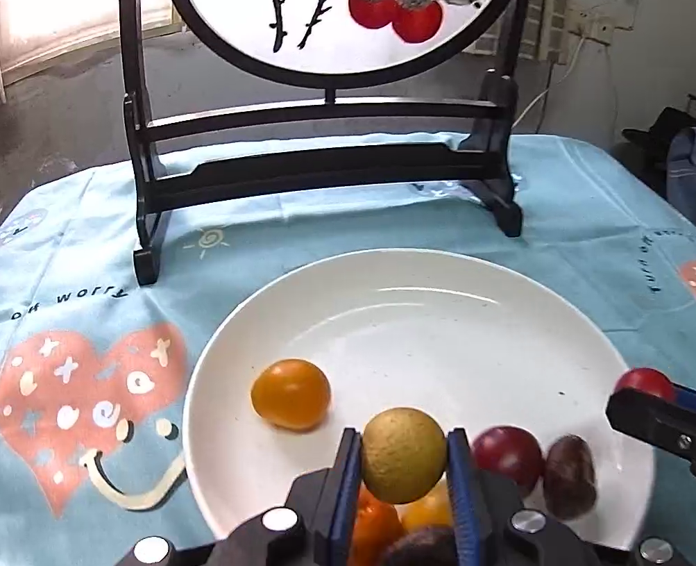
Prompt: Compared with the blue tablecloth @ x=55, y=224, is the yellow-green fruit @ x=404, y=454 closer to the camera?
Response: yes

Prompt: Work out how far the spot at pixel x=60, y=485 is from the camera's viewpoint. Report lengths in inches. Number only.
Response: 7.2

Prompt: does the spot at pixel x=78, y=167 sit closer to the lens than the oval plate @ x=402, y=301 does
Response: no

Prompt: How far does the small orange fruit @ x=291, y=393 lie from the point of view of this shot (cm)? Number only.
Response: 20.9

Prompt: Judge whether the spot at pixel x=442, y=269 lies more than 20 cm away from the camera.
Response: yes

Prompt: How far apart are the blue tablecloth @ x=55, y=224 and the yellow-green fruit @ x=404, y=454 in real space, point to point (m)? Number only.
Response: 0.479

